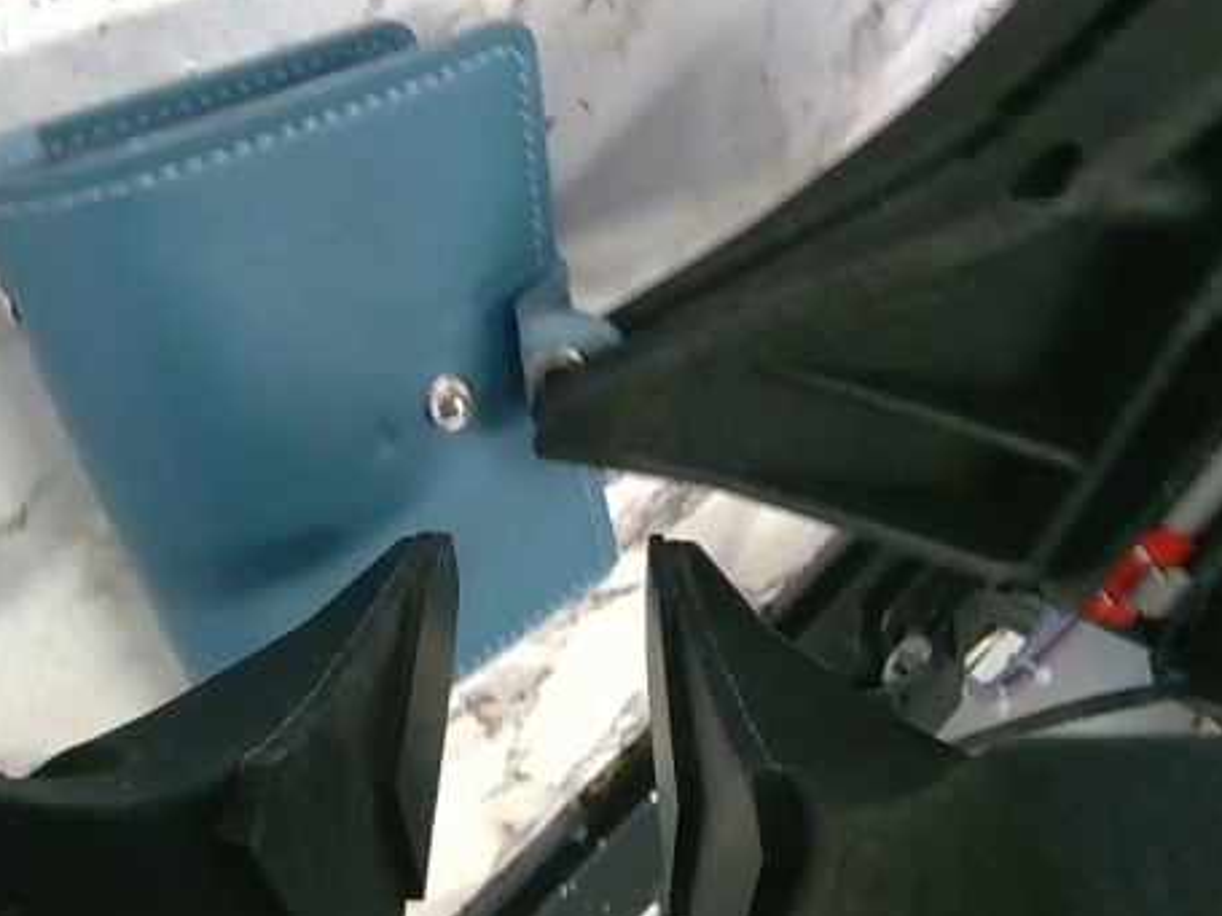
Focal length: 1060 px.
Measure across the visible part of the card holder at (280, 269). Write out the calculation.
Actual span ≈ 7.3 cm
Opposite edges: (76, 450), (567, 301)
Span in the image = √((567 − 76)² + (450 − 301)²) = 513 px
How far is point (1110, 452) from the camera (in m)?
0.146
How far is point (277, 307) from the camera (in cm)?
13.8
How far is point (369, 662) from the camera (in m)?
0.099
